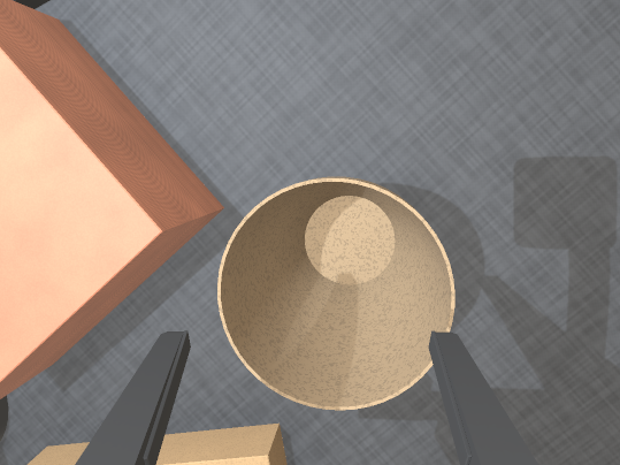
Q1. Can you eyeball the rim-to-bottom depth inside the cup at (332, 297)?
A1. 0.099 m

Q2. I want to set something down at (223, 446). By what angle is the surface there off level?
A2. 90 deg

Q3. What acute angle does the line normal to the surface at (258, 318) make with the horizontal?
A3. 4 deg

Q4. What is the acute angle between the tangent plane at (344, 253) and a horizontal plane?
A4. 0 deg

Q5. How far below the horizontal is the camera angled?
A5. 77 deg

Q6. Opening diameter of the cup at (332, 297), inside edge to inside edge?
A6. 0.079 m

